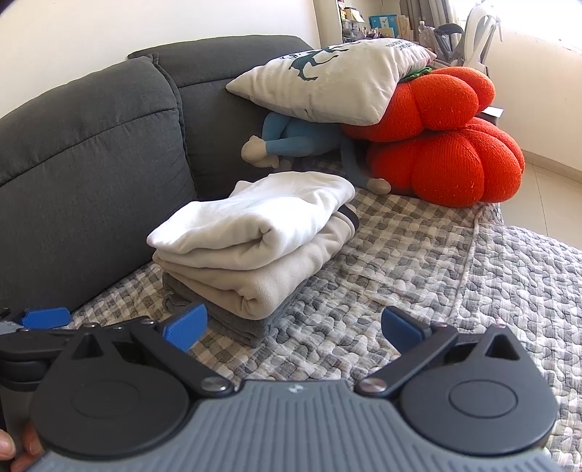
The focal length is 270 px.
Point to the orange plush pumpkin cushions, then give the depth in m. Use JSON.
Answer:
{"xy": [437, 145], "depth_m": 0.414}

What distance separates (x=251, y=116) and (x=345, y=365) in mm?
548

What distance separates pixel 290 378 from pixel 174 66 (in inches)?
26.55

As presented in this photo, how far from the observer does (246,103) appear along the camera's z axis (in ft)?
1.884

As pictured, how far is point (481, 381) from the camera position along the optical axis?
4.8cm

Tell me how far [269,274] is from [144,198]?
0.323 metres

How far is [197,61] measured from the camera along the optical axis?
0.531 metres

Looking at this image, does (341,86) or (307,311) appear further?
(341,86)

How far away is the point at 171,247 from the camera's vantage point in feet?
0.876

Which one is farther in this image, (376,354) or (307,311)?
(307,311)

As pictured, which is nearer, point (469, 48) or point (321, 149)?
point (321, 149)

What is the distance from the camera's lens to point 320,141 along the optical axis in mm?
558

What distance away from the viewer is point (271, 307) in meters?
0.241

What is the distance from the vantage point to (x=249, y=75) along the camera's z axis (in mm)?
534

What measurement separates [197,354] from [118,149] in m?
0.375

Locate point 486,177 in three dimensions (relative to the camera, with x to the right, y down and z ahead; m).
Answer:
(0.334, -0.111, 0.374)

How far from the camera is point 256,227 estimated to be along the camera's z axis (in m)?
0.222

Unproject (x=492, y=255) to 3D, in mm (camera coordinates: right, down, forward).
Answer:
(283, 20, 309)
